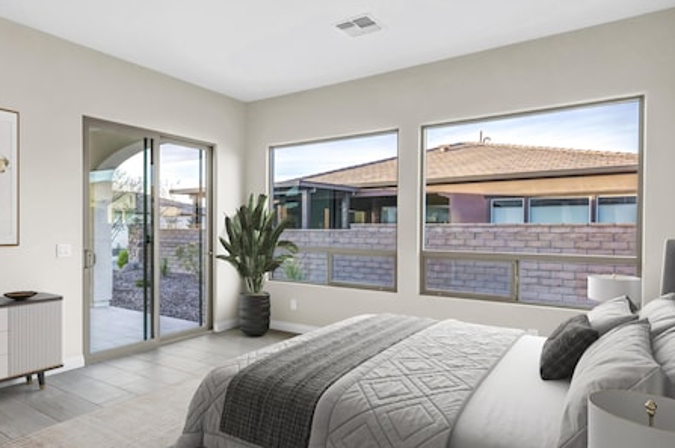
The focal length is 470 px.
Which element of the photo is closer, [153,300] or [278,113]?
[153,300]

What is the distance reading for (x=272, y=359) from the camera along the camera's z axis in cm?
256

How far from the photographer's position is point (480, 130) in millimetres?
4649

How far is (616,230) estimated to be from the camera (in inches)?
161

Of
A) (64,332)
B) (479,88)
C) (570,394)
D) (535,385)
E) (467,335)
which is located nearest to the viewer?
(570,394)

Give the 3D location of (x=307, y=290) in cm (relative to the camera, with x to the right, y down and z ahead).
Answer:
(-38, 79, 549)

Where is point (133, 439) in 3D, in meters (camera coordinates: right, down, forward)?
(-1.21, 1.28, 2.61)

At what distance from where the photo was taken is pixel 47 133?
366 cm

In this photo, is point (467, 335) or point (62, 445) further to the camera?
point (467, 335)

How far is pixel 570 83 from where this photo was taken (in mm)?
4112

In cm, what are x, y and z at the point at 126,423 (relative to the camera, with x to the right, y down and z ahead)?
(-136, 128, 283)

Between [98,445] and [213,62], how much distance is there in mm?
3446

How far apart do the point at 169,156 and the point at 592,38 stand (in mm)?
4038

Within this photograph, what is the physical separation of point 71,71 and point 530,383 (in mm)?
4141

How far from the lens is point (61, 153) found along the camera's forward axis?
3.77 meters

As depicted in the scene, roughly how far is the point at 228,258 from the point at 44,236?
205cm

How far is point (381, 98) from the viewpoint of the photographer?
5.00 meters

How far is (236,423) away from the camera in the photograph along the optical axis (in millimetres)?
2257

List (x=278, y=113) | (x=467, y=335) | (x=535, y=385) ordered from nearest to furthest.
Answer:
(x=535, y=385) → (x=467, y=335) → (x=278, y=113)

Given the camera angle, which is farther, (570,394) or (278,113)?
(278,113)

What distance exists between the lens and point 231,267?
5.69 m

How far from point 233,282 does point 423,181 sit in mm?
2622

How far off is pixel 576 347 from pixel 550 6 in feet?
8.29
